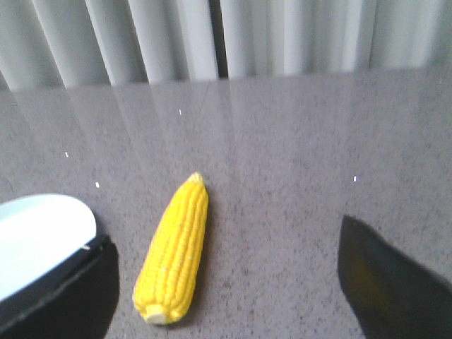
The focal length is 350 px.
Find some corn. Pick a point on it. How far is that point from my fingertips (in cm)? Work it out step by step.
Where the fingertips would meet: at (232, 256), depth ≈ 11.7 cm
Corn: at (164, 289), depth ≈ 28.1 cm
Ahead = object depth - fingertip depth = 28.1 - 11.7 = 16.4 cm
Right of the fingertips ≈ -5.1 cm
Down from the fingertips ≈ 7.1 cm
Straight-line distance = √(ahead² + right² + down²) = √(16.4² + (-5.1)² + 7.1²) = 18.6 cm
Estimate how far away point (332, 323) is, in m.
0.290
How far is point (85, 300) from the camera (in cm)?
9.3
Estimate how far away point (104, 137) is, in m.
0.576
